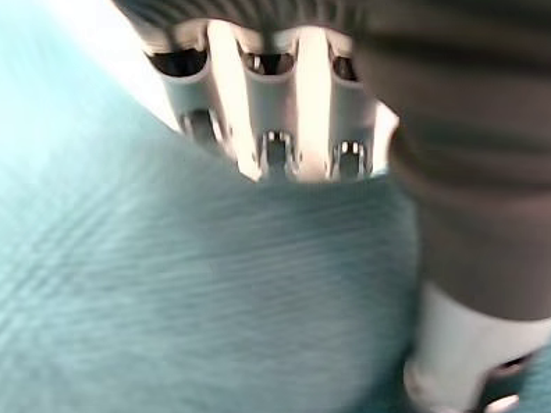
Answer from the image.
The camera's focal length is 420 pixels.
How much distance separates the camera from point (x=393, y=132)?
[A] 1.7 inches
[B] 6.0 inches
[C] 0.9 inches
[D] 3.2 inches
D
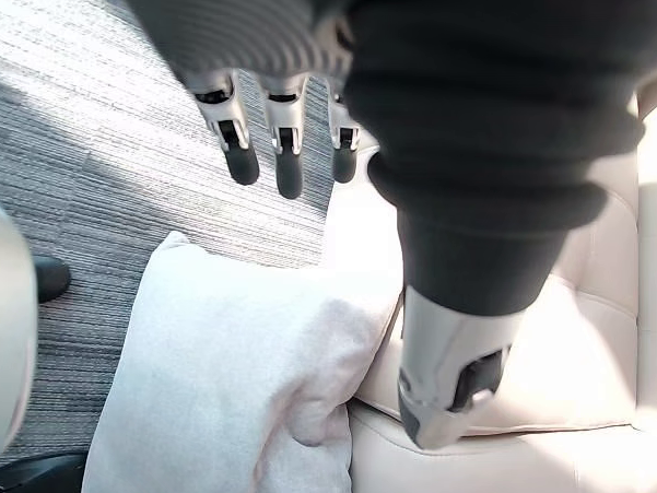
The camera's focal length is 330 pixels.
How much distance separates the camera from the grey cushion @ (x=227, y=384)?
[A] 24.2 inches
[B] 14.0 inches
B
